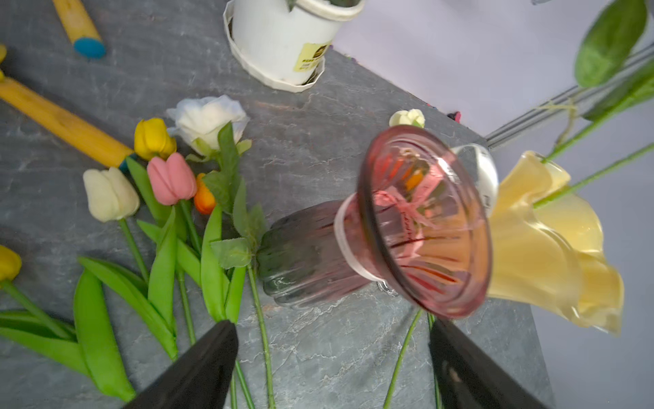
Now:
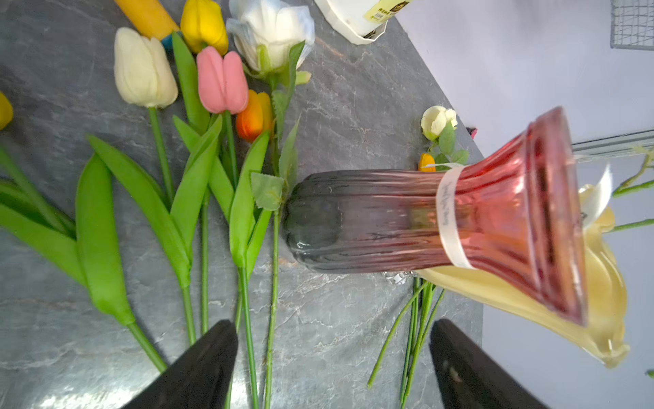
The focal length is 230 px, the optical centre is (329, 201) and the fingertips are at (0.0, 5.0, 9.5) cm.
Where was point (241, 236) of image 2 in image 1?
[215, 298]
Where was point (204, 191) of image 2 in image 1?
[174, 271]
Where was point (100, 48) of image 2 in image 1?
[80, 188]
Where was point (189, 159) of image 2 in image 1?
[156, 249]
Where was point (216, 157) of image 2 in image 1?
[178, 240]
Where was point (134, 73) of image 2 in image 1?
[99, 201]
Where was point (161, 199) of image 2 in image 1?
[139, 289]
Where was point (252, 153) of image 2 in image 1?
[208, 226]
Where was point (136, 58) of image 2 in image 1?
[99, 189]
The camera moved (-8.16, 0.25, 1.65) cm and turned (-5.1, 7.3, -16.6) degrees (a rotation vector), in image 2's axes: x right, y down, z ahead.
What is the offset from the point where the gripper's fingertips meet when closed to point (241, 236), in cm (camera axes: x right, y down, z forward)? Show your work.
Same point in image 1: (215, 298)
Lens distortion: small
With the camera's turn undone = (215, 298) rotated by (5.1, -7.3, 16.6) degrees = (158, 239)
Disparity in x = 158 - 241 = -83 px
Pixels from centre = 158 - 329 = -171 px
Depth = (focal length * move right - pixels from centre * move ahead) / disparity = (230 * (-8.16) - (-171) * 1.65) / (-83) = (-1876.8 - (-282.15)) / (-83) = -1594.65 / (-83) = 19.2 cm
Right of the camera ≈ -7.4 cm
Down from the camera ≈ 2.7 cm
Offset = (right, down, depth) - fingertips = (-7.4, 2.7, 19.2) - (0.0, 5.0, 9.5) = (-7.4, -2.3, 9.7) cm
Between the fingers? no
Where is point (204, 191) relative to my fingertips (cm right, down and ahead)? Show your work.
Same point in image 1: (174, 271)
Lens distortion: small
With the camera's turn undone = (174, 271) rotated by (5.1, -7.3, 16.6) degrees = (118, 200)
Disparity in x = 118 - 204 = -86 px
Pixels from centre = 118 - 329 = -211 px
Depth = (focal length * move right - pixels from centre * move ahead) / disparity = (230 * (-8.16) - (-211) * 1.65) / (-86) = (-1876.8 - (-348.15)) / (-86) = -1528.65 / (-86) = 17.8 cm
Right of the camera = (x - centre x) * depth / focal length = (204 - 329) * 17.8 / 230 = -9.7 cm
Down from the camera = (y - centre y) * depth / focal length = (191 - 201) * 17.8 / 230 = -0.8 cm
Offset = (right, down, depth) - fingertips = (-9.7, -0.8, 17.8) - (0.0, 5.0, 9.5) = (-9.7, -5.8, 8.3) cm
Between the fingers? no
